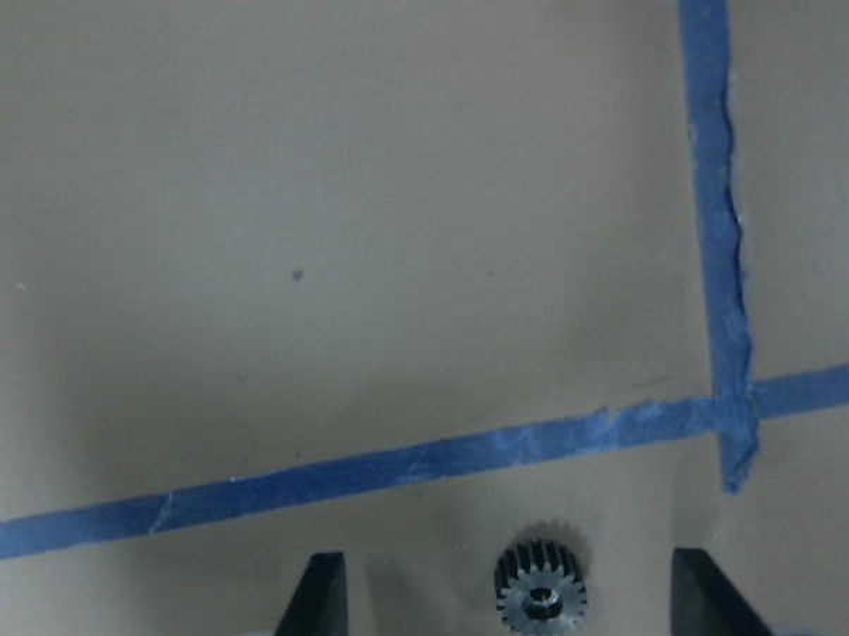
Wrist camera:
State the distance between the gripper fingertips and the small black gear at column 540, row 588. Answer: Approximately 0.9 cm.
